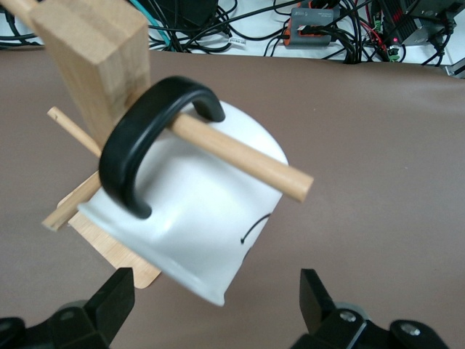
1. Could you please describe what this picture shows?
A white mug with a black handle hangs from a wooden peg on a wooden stand, above a brown surface with tangled cables behind it and black gripper parts at the bottom edge.
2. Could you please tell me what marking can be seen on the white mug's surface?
Thin, curved dark lines.
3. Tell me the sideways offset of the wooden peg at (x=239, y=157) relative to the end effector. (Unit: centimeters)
1.2 cm right
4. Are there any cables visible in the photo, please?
Yes, there are.
